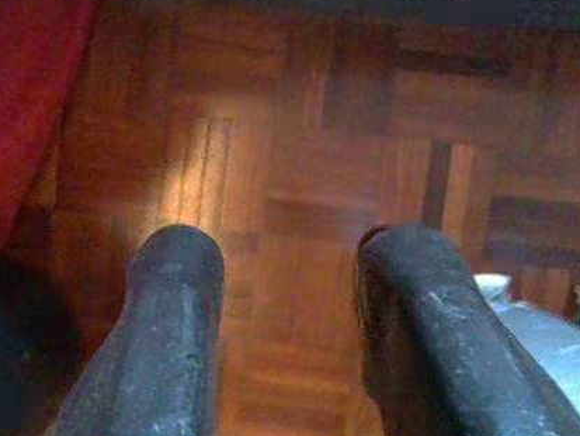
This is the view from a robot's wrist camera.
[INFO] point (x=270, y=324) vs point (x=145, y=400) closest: Point (x=145, y=400).
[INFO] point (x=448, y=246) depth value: 9 centimetres.
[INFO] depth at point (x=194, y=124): 66 centimetres.
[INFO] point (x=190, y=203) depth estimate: 66 centimetres.
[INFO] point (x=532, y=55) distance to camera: 65 centimetres.
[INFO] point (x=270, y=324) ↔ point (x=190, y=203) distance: 17 centimetres.
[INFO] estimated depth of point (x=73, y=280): 67 centimetres.
